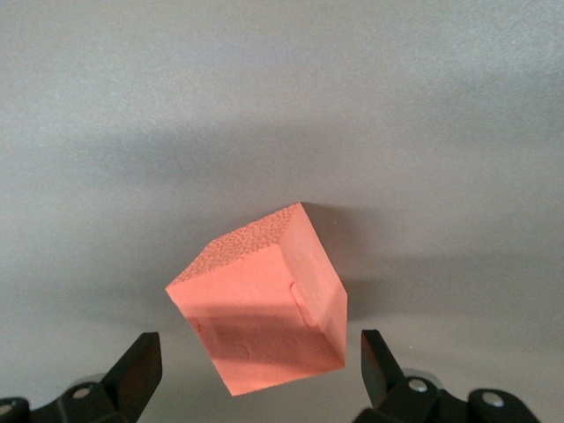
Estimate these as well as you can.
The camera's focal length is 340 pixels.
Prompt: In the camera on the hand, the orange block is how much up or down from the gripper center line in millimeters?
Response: In the tool frame, the up-or-down offset from the tool line to the orange block is 32 millimetres up.

